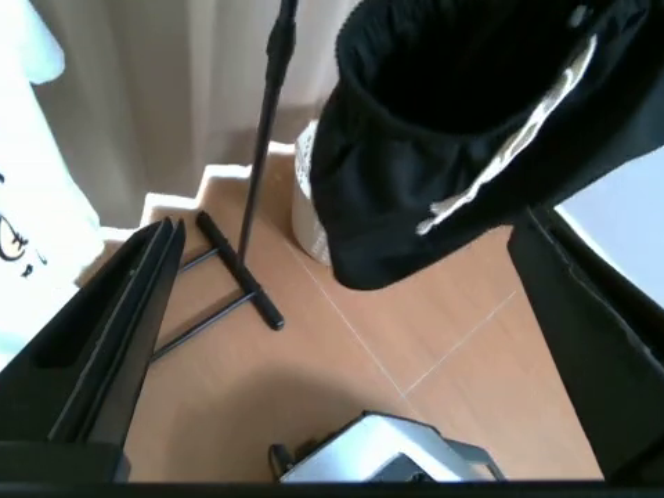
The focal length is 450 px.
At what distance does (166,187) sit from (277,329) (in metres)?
0.506

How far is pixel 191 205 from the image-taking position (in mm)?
1322

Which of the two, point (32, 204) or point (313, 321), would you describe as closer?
point (32, 204)

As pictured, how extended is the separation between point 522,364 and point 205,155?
1129mm

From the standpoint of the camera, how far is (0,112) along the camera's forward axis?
485mm

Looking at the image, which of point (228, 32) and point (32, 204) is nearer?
point (32, 204)

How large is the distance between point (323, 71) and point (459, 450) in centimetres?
100.2

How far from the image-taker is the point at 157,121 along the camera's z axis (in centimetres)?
98.8

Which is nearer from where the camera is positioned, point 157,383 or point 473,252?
point 157,383

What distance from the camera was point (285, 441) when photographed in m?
1.122

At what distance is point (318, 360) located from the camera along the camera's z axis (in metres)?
1.230

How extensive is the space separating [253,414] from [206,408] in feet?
0.391

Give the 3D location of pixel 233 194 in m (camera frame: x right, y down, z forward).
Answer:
(-0.309, -0.170, 1.389)

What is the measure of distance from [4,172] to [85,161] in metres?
0.327

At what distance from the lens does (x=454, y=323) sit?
1.375 meters

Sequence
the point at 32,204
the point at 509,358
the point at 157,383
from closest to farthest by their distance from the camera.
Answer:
the point at 32,204 → the point at 157,383 → the point at 509,358

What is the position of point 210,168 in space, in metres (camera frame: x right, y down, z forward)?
(-0.374, -0.250, 1.372)

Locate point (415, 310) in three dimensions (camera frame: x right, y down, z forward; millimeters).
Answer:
(251, 186, 1365)

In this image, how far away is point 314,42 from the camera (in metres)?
1.101

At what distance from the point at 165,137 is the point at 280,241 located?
1.534ft

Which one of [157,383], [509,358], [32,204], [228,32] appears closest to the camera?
[32,204]

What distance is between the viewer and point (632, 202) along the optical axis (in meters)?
1.354

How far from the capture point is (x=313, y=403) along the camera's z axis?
117.6cm
